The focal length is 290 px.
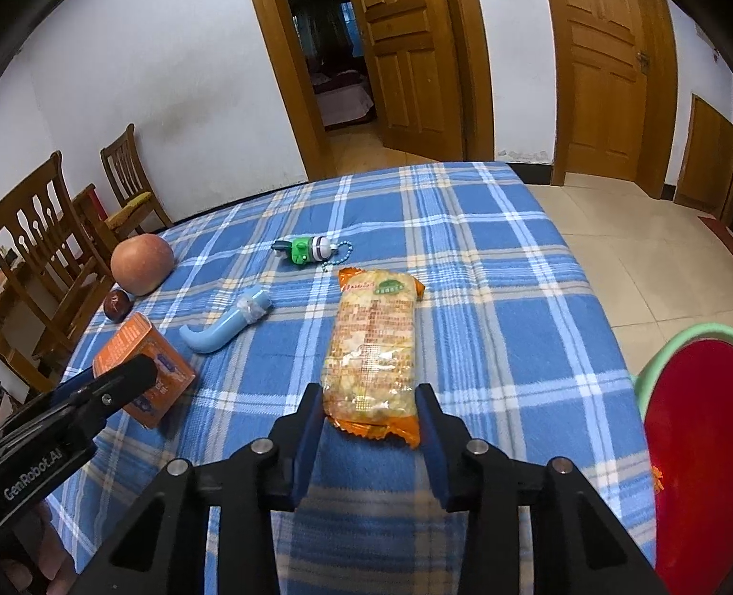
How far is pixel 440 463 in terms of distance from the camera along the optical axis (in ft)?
0.240

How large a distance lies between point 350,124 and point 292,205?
3147mm

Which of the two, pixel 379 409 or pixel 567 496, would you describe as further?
pixel 379 409

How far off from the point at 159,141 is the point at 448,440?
1.963m

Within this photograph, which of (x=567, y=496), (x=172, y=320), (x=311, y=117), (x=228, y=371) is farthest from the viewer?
(x=311, y=117)

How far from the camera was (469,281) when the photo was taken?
0.178m

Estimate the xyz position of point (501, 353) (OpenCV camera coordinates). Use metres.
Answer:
(0.070, 0.028, 0.140)

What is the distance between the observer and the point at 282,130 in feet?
4.201

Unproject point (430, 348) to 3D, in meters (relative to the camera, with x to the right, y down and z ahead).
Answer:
(0.034, 0.027, 0.152)

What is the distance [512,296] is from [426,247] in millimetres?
74

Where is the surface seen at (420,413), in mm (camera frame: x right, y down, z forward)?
(20, 43, 101)

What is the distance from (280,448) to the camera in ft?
0.248

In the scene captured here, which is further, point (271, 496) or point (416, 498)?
point (416, 498)

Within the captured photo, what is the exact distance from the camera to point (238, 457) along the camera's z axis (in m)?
0.067

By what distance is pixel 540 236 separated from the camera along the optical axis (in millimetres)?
193

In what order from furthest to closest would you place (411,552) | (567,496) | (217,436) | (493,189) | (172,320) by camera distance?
(493,189), (172,320), (217,436), (411,552), (567,496)

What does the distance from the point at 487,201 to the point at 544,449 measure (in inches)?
8.21

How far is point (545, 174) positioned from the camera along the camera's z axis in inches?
50.80

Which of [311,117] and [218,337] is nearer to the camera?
[218,337]

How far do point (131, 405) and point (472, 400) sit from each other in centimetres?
18.2

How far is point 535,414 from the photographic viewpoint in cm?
11.3

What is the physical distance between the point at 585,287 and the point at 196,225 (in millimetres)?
445

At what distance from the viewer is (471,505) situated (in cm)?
5.9
